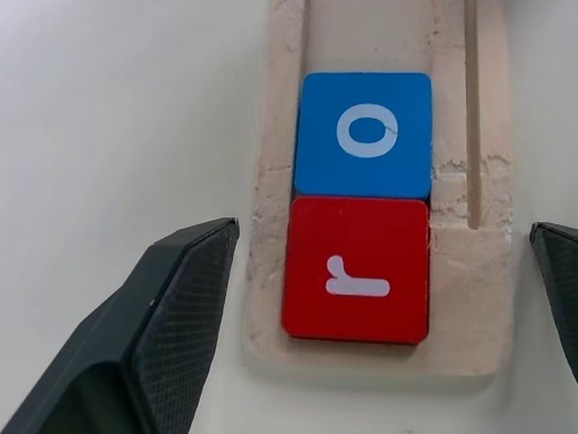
the blue block z-depth (centimetres) ... 10.2
the wooden tray z-depth (centimetres) ... 12.1
width of the blue block (centimetres) ... 3.1
true distance the blue block located at (x=365, y=134) to the wooden tray located at (x=362, y=6) (centimetres) ... 4.4
